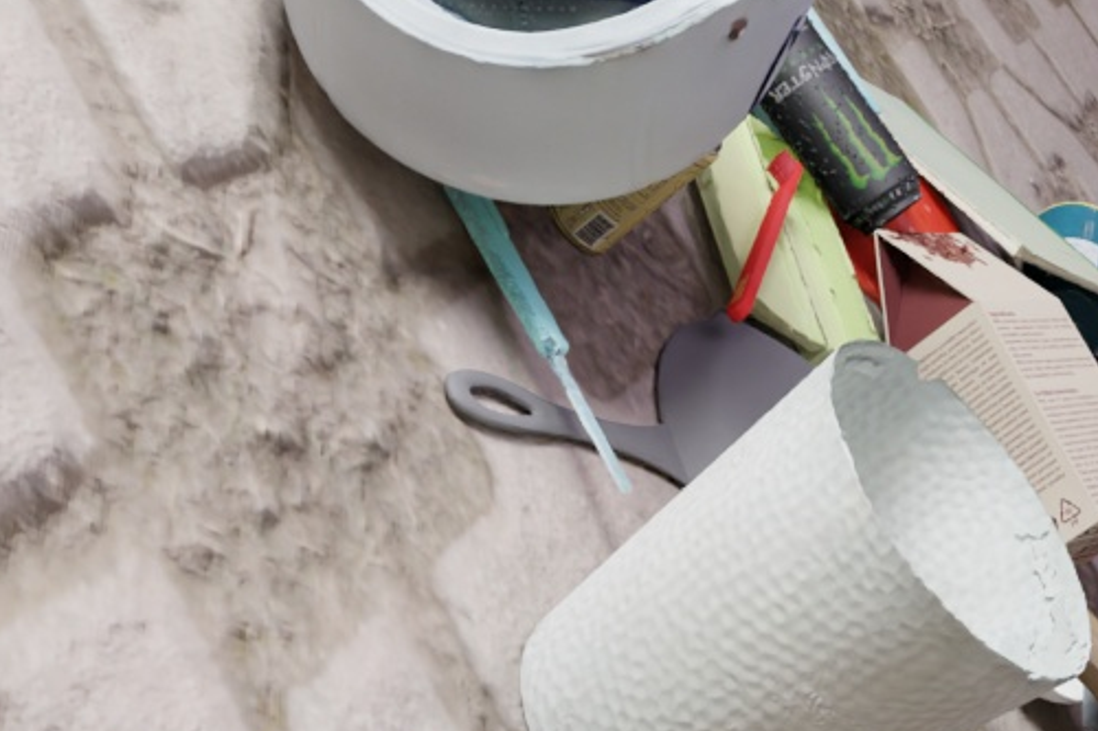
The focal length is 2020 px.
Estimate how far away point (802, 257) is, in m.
1.09
